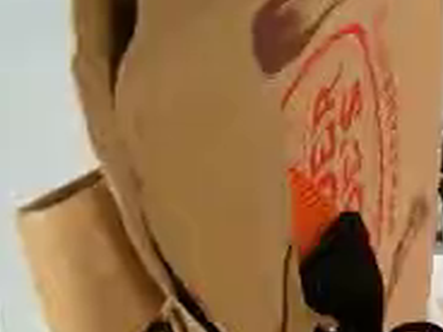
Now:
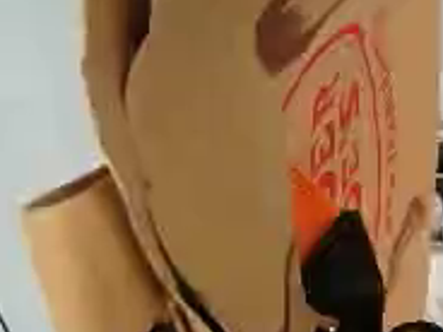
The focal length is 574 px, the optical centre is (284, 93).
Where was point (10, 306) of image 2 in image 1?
out of view
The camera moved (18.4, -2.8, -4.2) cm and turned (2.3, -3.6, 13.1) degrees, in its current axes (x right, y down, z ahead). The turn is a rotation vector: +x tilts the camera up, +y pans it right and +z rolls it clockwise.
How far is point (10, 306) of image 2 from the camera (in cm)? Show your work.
Same point in image 1: out of view, so can't triangulate
Estimated depth ≈ 158.7 cm
